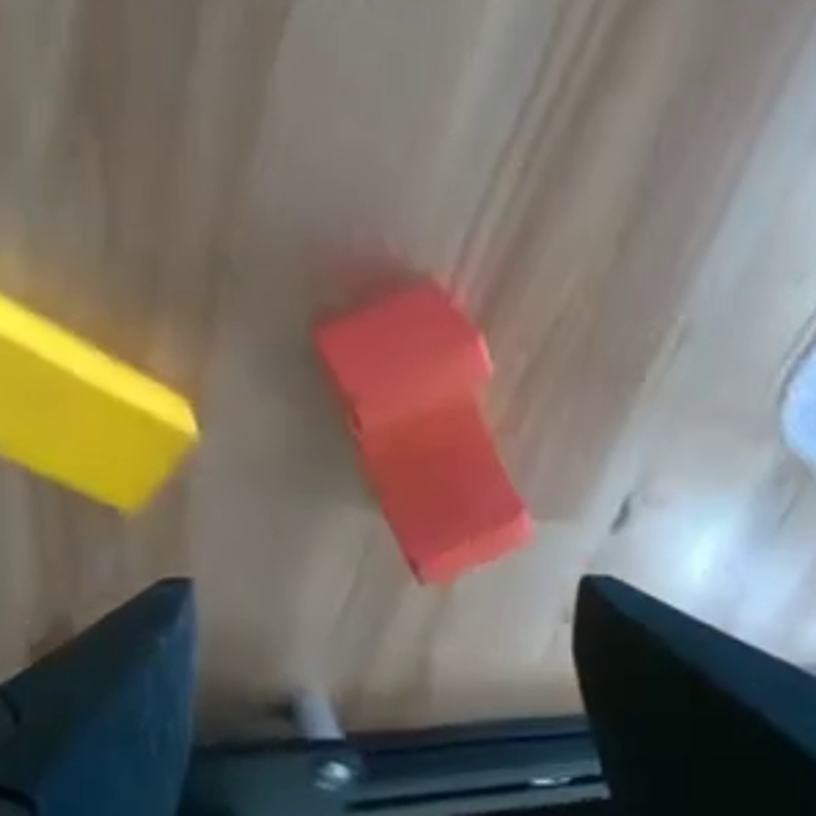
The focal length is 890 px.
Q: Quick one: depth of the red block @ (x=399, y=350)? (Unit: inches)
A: 7.4in
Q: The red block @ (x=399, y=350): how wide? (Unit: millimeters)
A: 28mm
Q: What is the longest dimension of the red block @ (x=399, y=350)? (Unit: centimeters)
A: 6.3cm
